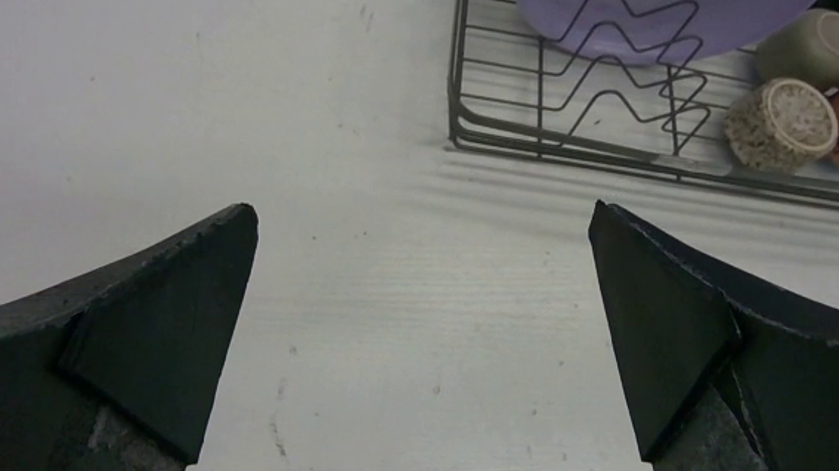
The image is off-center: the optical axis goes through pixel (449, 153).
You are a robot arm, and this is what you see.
- Camera-frame coordinates of the beige speckled cup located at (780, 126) (x forward, y right, z down), in meters?
= [0.411, 0.238, -0.020]
